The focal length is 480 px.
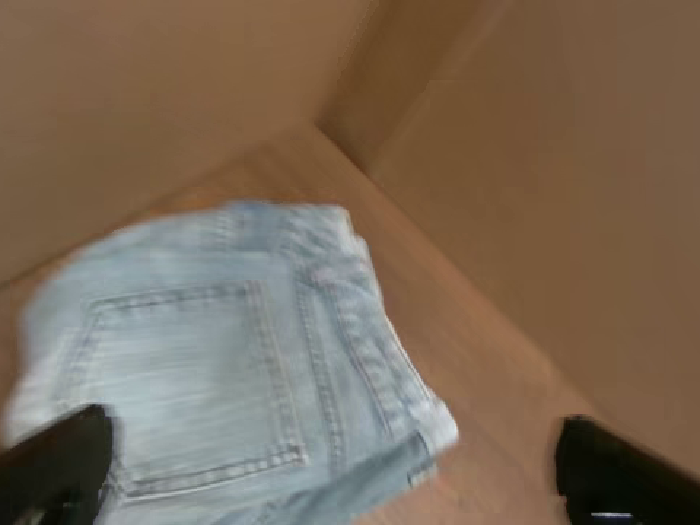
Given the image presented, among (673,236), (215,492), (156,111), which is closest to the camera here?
(215,492)

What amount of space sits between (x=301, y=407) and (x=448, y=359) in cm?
29.7

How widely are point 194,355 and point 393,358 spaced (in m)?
0.15

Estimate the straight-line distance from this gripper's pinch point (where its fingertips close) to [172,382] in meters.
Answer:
0.27

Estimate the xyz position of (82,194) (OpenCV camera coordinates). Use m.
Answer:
(-0.244, -0.062, 0.423)

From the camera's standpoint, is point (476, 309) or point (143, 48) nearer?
point (143, 48)

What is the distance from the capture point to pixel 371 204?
0.68 metres

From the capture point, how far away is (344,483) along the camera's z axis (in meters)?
0.34

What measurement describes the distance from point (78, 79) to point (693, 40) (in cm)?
48.1

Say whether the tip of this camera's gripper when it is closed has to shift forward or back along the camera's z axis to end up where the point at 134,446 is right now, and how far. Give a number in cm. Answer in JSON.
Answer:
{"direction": "forward", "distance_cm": 20.3}

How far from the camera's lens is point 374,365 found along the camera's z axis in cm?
38.3

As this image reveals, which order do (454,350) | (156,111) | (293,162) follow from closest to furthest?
(156,111), (454,350), (293,162)

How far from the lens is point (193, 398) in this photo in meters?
0.33

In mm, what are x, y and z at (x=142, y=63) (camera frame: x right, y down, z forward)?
(-160, -153, 359)

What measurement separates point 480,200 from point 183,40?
1.274 ft

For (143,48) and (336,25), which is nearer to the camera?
(143,48)

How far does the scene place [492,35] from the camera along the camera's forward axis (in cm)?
48.6

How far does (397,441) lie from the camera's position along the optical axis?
0.36 metres

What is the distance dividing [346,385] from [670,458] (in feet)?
1.76

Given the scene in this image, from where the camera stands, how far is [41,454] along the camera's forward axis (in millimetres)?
71

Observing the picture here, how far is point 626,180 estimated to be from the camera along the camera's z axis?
0.48 m

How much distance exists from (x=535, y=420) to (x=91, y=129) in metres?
0.59

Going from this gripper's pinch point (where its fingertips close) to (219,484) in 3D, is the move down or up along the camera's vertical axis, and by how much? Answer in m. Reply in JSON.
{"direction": "down", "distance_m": 0.109}

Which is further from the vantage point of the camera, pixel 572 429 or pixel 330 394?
pixel 330 394

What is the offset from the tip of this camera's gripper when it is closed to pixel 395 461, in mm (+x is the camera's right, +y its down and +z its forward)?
(38, 116, 261)

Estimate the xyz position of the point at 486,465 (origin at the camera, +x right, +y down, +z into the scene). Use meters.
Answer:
(0.158, 0.236, 0.550)

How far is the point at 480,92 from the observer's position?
526mm
